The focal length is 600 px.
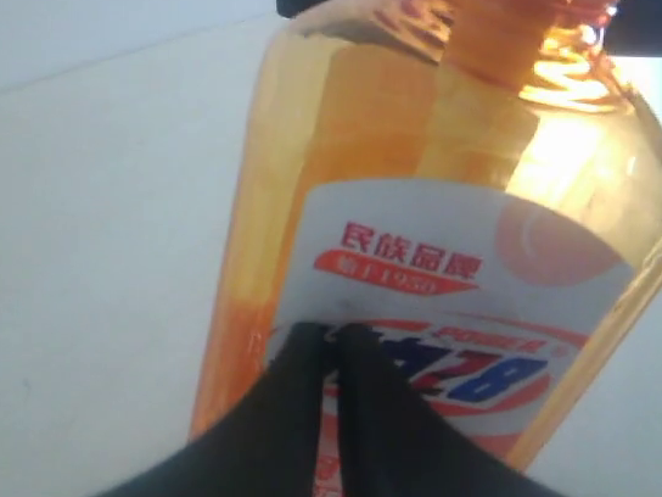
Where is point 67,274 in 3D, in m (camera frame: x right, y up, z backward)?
(-0.140, -0.014, -0.324)

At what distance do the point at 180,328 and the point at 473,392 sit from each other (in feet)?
0.703

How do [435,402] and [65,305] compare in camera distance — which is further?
[65,305]

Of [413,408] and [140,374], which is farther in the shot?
[140,374]

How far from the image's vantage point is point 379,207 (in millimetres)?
105

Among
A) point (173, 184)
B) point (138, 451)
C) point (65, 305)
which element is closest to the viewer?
point (138, 451)

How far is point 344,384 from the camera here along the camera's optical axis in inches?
3.86

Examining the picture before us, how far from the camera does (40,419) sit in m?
0.258

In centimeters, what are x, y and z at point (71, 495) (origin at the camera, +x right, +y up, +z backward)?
(-9.9, -9.4, -23.7)

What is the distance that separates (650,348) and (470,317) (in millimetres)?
323

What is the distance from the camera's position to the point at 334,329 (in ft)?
0.380

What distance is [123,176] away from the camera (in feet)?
1.326

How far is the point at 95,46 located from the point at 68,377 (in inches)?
13.21

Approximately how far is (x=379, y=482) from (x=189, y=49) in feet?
1.943

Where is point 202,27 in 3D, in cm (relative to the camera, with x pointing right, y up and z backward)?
(-13.4, 23.1, -62.3)

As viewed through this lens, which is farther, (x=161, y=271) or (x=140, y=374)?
(x=161, y=271)

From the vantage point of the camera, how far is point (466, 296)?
0.376 ft

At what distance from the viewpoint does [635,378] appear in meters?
0.359

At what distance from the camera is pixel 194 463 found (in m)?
0.068

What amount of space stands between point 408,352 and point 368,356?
0.96 inches

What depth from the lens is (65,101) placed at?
1.518ft

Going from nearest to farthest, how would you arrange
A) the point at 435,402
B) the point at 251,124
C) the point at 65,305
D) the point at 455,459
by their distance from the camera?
1. the point at 455,459
2. the point at 435,402
3. the point at 65,305
4. the point at 251,124

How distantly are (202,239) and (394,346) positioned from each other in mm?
267
